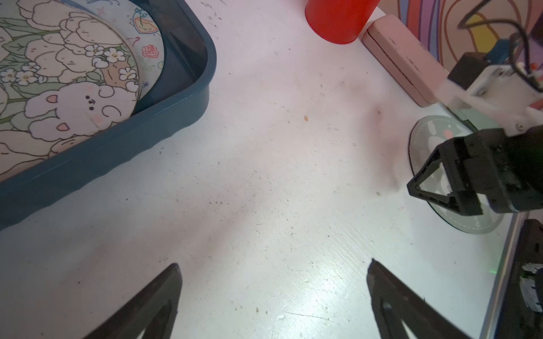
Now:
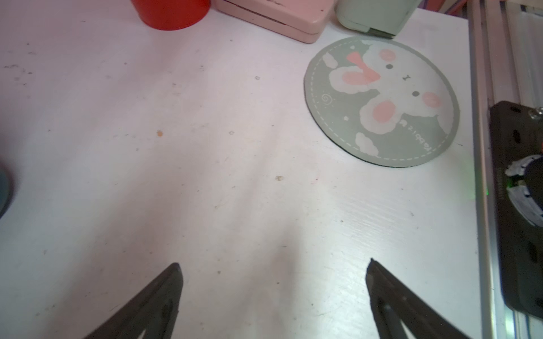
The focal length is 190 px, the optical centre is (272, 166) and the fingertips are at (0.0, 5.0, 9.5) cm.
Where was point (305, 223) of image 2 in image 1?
[388, 232]
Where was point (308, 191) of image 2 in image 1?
[395, 213]
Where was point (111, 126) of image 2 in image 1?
[273, 94]
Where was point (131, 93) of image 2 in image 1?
[290, 75]
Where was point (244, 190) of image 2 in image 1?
[354, 190]
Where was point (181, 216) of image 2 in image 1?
[311, 186]
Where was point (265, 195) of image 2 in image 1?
[367, 201]
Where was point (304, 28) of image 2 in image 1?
[426, 95]
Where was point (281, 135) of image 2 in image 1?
[386, 165]
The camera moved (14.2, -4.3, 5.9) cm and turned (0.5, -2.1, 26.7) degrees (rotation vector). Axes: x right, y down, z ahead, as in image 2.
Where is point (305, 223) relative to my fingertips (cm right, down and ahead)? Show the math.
Match in image 1: (388, 232)
Lens distortion: small
Without the rotation = (388, 232) rotated by (-0.5, 2.1, -26.7) degrees = (416, 173)
Disparity in x = 416 - 305 = 111 px
Pixels from centre = 416 - 272 = 144 px
Depth = (focal length × move right - pixels from centre × move ahead) / disparity = (190 × 14.2 - 144 × 5.9) / 111 = (2698 - 849.6) / 111 = 1848.4 / 111 = 16.7 cm
Right of the camera ≈ 2.9 cm
Down from the camera ≈ 4.7 cm
From the fingertips = (right, down, depth) - fingertips = (2.9, 4.7, 16.7) - (0.0, 5.0, 9.5) = (2.9, -0.3, 7.2) cm
Is that point where the fingertips would close? no
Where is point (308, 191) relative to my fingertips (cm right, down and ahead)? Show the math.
Match in image 1: (395, 213)
Lens distortion: small
Without the rotation = (395, 213) rotated by (-0.5, 2.1, -26.7) degrees = (414, 152)
Disparity in x = 414 - 308 = 106 px
Pixels from centre = 414 - 272 = 142 px
Depth = (focal length × move right - pixels from centre × move ahead) / disparity = (190 × 14.2 - 142 × 5.9) / 106 = (2698 - 837.8) / 106 = 1860.2 / 106 = 17.5 cm
Right of the camera = (x - centre x) × depth / focal length = (308 - 272) × 17.5 / 190 = 3.3 cm
Down from the camera = (y - centre y) × depth / focal length = (191 - 166) × 17.5 / 190 = 2.3 cm
From the fingertips = (right, down, depth) - fingertips = (3.3, 2.3, 17.5) - (0.0, 5.0, 9.5) = (3.3, -2.7, 8.0) cm
Is that point where the fingertips would close? no
